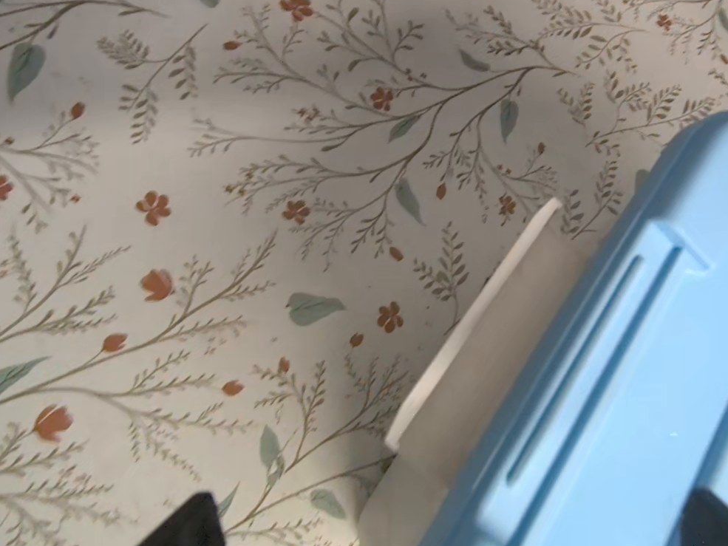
- Can you estimate how far point [508, 46] is from point [507, 165], in millimeters?
- approximately 85 mm
- Distance, point [136, 529] to point [500, 448], in millimeters?
- approximately 218 mm
- What's the camera depth reading for point [367, 271], in millimeters?
- approximately 308 mm
- What's the distance from my viewpoint to point [500, 448], in millimeters?
- approximately 129 mm
- Can you tell if point [361, 52] is more than 100 mm away from the camera? Yes or no?
- yes
